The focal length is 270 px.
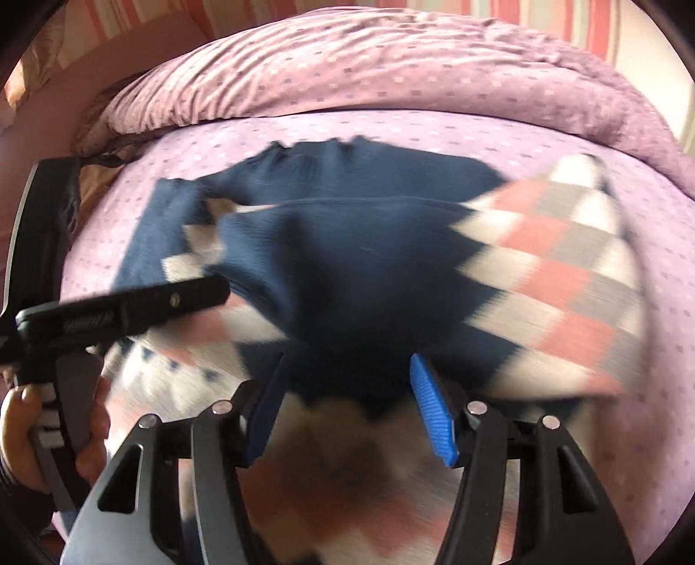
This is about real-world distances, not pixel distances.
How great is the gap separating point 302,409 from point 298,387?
1.5 centimetres

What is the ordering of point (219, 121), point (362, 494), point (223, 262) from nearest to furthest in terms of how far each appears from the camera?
1. point (362, 494)
2. point (223, 262)
3. point (219, 121)

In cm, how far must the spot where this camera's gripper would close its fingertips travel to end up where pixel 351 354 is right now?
4.1

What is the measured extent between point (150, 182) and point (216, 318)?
40.7cm

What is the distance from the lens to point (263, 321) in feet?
0.626

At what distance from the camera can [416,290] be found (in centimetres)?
17.3

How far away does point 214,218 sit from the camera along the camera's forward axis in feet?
0.819

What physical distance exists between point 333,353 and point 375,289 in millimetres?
51

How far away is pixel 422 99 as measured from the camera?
1.088ft

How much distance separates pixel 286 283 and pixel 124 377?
0.204 meters

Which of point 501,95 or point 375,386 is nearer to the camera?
point 375,386

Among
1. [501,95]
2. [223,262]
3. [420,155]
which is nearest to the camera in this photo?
[223,262]

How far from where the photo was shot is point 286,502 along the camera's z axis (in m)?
0.129

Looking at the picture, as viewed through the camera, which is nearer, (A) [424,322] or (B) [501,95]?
(A) [424,322]

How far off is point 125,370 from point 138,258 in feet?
0.404

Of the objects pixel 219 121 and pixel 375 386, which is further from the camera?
pixel 219 121

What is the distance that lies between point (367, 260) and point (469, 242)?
0.075 meters

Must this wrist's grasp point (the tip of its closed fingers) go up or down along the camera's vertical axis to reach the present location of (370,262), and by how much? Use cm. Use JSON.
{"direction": "up", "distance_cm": 5.2}

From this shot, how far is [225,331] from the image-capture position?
186 millimetres

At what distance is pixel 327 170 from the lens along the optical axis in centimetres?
27.0

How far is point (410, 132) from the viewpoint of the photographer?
316 millimetres

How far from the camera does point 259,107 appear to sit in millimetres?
398

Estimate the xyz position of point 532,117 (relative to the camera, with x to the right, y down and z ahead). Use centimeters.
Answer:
(31.5, -28.5, 30.5)

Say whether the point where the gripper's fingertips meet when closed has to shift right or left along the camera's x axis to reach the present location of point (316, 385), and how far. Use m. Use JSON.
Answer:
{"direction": "left", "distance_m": 0.021}

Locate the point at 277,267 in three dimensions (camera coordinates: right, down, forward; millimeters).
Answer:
(-50, -13, 190)

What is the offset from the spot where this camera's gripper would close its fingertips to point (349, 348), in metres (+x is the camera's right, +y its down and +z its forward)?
(0.000, 0.004, 0.042)

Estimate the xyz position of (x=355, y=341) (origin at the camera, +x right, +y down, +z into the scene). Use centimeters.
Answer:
(0.5, 3.6, 17.1)
